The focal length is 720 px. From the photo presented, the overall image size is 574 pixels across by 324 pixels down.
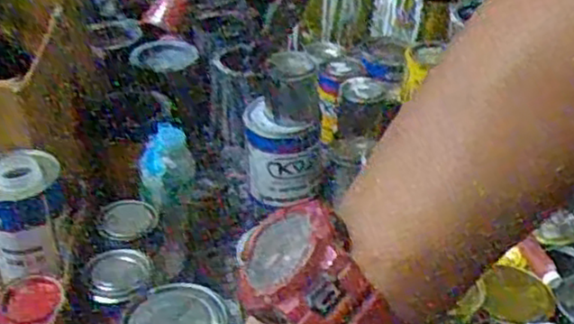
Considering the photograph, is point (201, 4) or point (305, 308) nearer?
point (305, 308)

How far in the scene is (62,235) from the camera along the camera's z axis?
2.338 feet

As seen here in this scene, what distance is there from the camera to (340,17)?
1.284 metres

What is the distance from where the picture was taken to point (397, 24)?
118.5 centimetres

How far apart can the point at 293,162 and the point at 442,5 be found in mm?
405

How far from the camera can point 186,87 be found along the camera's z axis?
0.971 meters

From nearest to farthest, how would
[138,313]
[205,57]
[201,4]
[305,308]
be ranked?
[305,308]
[138,313]
[205,57]
[201,4]

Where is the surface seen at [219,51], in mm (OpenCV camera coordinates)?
(-105, -171, 1121)

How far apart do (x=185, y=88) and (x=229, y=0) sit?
1.176 feet

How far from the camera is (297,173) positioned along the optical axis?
97.1 centimetres

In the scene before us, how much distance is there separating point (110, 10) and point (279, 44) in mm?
290

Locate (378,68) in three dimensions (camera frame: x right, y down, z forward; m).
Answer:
(0.143, -0.145, 1.121)

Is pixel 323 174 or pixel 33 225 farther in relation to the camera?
pixel 323 174

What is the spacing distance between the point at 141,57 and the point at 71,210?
489 millimetres

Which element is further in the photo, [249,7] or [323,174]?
[249,7]

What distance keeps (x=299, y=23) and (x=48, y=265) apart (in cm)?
68.5

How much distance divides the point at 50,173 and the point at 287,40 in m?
0.641

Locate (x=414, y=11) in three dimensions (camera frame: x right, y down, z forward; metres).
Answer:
(0.205, -0.243, 1.170)

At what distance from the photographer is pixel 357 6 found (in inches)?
49.89

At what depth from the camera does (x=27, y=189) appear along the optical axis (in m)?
0.695

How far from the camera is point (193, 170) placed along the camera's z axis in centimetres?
79.9

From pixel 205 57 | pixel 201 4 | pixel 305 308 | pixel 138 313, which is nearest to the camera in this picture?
pixel 305 308

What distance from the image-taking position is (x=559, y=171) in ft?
0.953
